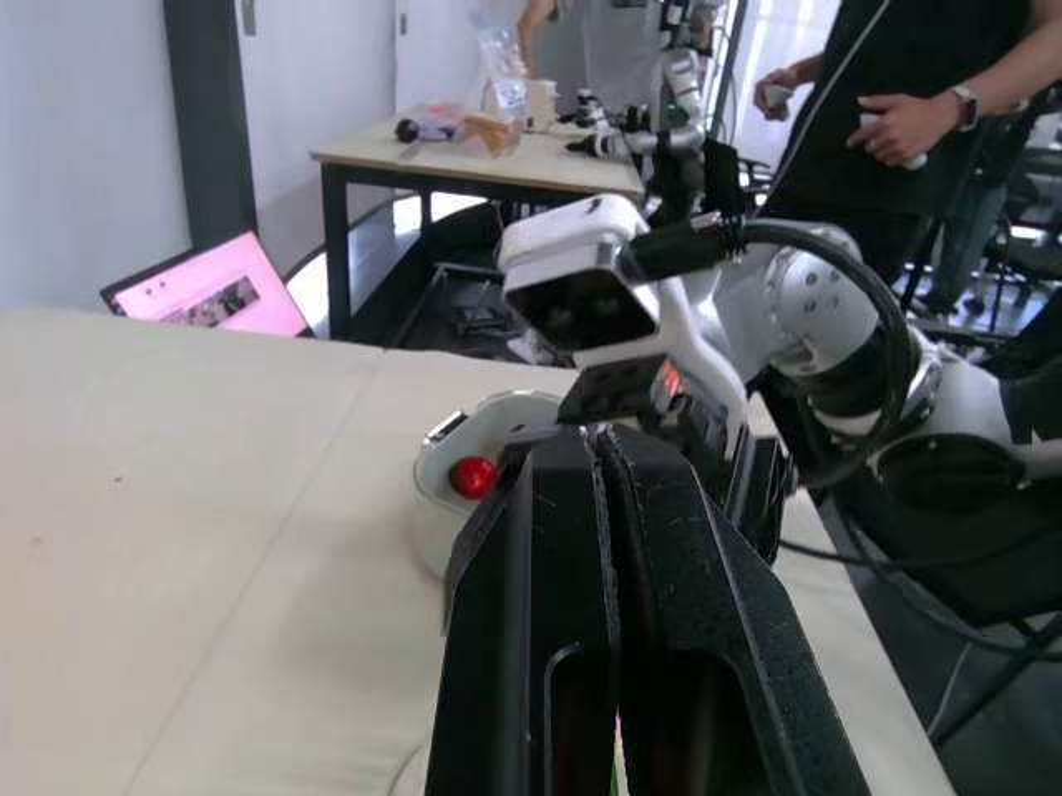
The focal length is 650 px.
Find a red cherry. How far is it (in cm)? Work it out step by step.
Location: (473, 473)
Edge pixels: (457, 492), (488, 462)
Size in pixels = sqrt((488 - 457)**2 + (492 - 462)**2) = 43 px
Physical size ~ 2.8 cm
Depth = focal length * physical size / size in pixels = 650 * 2.8 / 43 = 42.3 cm
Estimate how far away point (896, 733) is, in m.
0.352
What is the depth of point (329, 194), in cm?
145.2
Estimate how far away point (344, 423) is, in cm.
54.9
